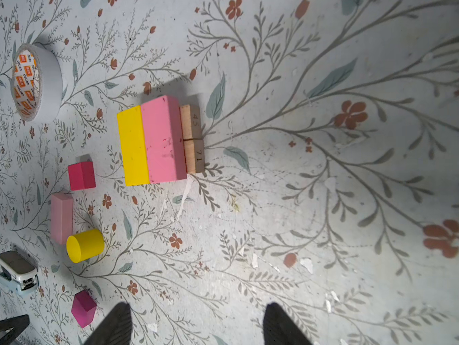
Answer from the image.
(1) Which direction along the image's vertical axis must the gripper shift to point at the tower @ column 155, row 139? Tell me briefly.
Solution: Nudge it up.
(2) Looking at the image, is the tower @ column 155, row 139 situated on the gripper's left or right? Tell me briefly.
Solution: I'd say left.
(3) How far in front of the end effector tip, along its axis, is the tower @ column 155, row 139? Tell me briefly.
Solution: 11.4 cm in the pointing direction.
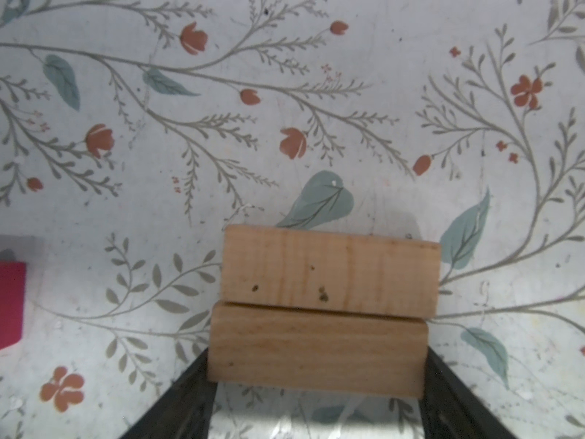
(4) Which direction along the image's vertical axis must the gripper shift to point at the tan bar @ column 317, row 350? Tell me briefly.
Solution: Nudge it up.
